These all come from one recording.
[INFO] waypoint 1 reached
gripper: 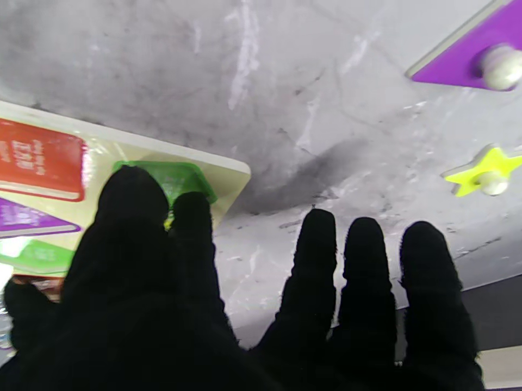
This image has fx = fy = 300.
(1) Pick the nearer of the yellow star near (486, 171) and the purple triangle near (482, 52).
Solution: The purple triangle
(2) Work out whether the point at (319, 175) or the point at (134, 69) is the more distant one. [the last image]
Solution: The point at (319, 175)
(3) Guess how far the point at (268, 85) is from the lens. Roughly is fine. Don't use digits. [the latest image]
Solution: One hundred four millimetres
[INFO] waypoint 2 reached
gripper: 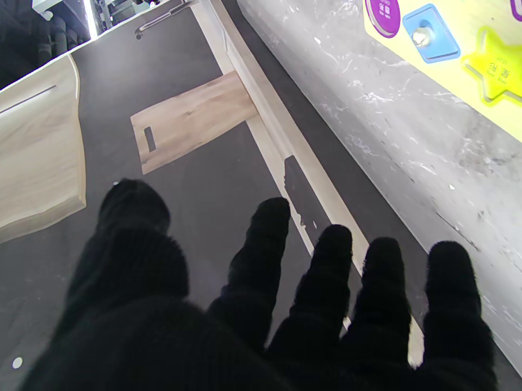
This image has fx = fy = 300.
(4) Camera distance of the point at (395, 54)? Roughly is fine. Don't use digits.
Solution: Two hundred thirty-nine millimetres
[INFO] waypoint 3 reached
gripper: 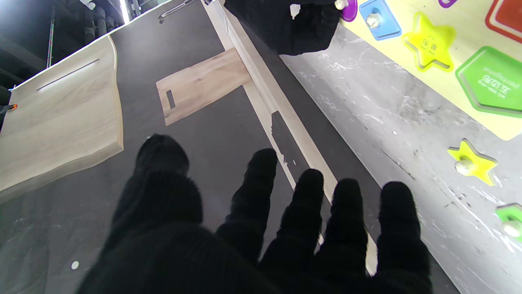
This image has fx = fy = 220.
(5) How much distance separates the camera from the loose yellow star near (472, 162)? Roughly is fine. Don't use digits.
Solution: One hundred eighty-seven millimetres
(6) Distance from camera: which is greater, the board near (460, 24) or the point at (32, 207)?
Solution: The point at (32, 207)
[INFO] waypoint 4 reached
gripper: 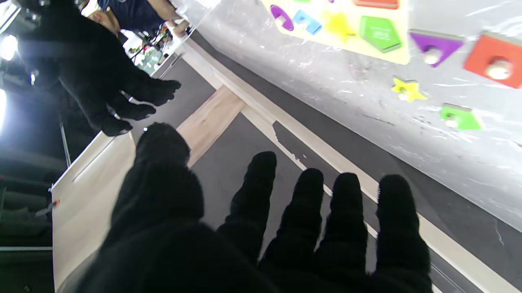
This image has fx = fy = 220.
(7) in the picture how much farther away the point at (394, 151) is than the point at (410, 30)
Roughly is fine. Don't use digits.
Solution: Two hundred eighty-six millimetres
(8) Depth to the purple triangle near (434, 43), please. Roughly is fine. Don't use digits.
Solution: One hundred ninety millimetres
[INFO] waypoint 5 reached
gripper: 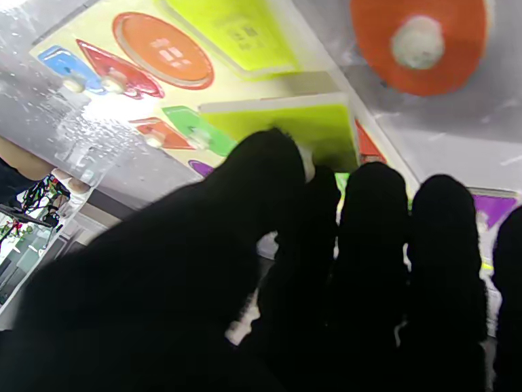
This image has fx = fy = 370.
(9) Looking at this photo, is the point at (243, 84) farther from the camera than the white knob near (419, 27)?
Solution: Yep
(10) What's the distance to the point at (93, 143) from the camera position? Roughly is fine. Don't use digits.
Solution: Four hundred thirty-seven millimetres
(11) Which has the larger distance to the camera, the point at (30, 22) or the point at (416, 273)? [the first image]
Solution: The point at (416, 273)
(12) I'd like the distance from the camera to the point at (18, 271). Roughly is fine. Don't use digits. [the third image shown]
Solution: Five hundred sixty-four millimetres
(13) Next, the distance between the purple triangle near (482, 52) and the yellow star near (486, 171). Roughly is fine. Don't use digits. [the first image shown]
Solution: Seventy-eight millimetres
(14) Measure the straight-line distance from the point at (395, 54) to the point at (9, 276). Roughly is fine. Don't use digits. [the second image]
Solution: Eight hundred eight millimetres
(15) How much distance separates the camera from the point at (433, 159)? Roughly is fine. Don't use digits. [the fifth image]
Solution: One hundred forty-nine millimetres
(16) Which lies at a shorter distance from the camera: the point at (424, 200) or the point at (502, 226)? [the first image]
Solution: The point at (424, 200)
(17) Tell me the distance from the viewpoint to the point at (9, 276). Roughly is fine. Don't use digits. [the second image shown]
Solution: Six hundred forty-one millimetres
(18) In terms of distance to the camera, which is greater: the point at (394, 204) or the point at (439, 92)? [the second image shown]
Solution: The point at (394, 204)
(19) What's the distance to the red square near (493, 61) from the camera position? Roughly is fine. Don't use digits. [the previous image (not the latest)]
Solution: One hundred sixty-six millimetres
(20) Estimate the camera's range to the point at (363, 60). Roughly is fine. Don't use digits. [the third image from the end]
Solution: Two hundred fifty-four millimetres
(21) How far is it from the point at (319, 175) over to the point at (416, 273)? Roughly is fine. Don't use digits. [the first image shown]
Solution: Sixty-one millimetres
